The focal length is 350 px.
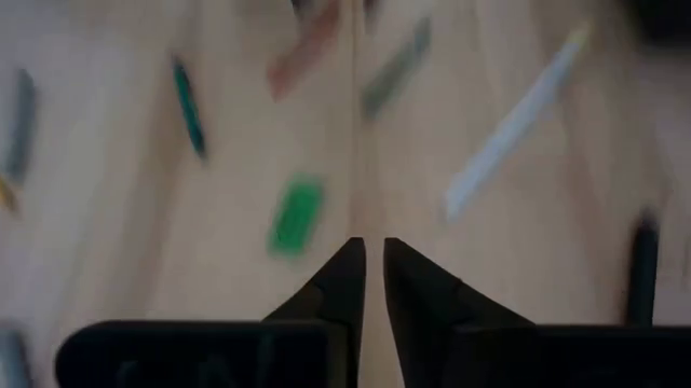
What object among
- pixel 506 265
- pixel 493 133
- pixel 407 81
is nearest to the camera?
pixel 506 265

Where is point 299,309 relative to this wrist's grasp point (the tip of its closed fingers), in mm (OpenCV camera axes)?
(-19, 1, -47)

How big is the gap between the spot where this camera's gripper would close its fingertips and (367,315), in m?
0.087

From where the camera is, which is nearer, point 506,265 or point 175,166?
point 506,265

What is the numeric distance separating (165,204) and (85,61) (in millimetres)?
156

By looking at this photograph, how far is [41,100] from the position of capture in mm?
259

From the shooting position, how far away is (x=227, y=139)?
23.5cm

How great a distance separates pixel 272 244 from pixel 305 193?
0.036m

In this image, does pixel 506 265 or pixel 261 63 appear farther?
pixel 261 63

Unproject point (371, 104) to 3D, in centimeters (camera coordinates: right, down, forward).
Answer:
(1.6, -6.4, 24.0)

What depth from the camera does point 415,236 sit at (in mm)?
200

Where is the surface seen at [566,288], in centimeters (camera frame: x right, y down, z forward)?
(11.6, 4.8, 18.4)

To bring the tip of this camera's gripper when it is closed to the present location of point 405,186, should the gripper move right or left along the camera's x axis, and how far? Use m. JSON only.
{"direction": "right", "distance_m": 0.025}

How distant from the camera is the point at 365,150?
0.225m

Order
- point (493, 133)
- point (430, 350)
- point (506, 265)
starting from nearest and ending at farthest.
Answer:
point (430, 350), point (506, 265), point (493, 133)

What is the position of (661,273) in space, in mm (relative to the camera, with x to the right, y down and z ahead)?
(167, 41, 184)

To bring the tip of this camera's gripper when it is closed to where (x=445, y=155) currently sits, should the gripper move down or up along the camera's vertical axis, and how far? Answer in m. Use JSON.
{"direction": "up", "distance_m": 0.045}

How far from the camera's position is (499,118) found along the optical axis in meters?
0.229

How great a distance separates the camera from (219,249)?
20.4 cm

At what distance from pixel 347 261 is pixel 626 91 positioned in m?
0.253

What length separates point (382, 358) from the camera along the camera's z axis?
176 mm

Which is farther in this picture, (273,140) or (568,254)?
(273,140)

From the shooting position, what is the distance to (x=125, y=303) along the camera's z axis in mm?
194

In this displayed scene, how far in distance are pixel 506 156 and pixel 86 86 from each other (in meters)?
0.307

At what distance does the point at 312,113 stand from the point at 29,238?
0.634ft

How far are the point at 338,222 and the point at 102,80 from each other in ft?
0.715

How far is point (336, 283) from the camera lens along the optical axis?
0.242 feet
